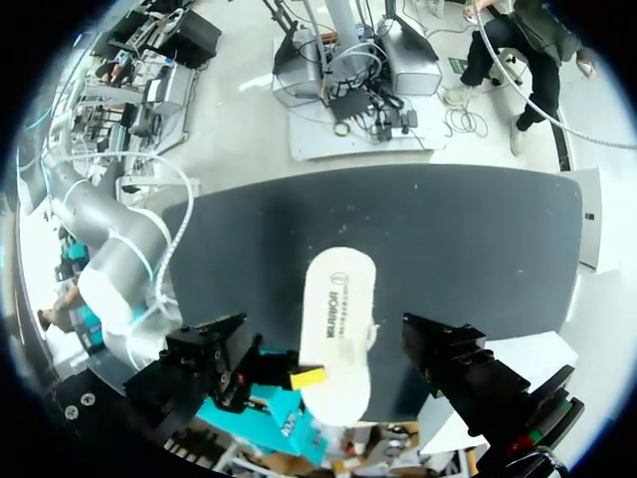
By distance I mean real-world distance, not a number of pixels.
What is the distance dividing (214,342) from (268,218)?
1.181ft

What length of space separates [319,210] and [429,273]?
0.232 metres

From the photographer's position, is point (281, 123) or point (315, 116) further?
point (281, 123)

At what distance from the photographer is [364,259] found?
0.192m

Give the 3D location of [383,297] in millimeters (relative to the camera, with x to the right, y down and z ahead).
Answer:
(111, 98, 378)

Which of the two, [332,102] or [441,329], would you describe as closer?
[441,329]

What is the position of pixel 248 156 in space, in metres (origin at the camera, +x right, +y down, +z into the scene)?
(-0.478, -0.554, 1.178)

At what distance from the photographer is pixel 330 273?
198 millimetres

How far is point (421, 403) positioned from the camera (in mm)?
402

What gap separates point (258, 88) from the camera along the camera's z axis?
1.084 meters

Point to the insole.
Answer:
(338,310)

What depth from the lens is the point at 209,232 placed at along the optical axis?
1.506ft

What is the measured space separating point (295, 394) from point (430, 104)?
1.300 metres

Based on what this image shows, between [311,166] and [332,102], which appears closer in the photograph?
[332,102]

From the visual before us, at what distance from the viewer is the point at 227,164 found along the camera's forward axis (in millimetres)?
1228

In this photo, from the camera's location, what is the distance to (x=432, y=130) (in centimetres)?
82.2

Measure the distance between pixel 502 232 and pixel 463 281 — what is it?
125mm

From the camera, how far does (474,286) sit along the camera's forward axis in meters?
0.328
